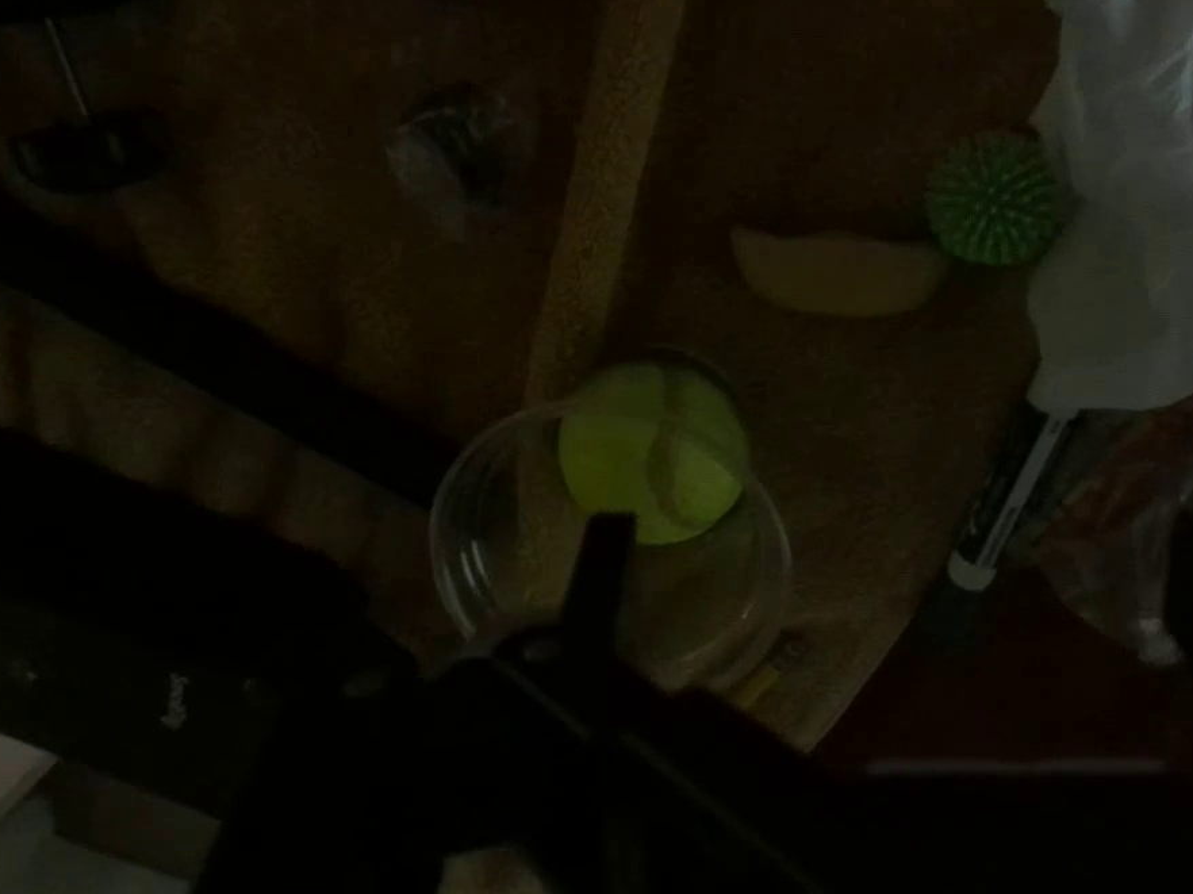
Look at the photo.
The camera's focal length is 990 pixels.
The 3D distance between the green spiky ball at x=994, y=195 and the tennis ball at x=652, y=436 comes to 120 mm.
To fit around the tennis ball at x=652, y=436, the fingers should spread 59 mm.
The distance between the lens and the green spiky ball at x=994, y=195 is 277 mm.
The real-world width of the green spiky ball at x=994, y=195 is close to 36 mm.
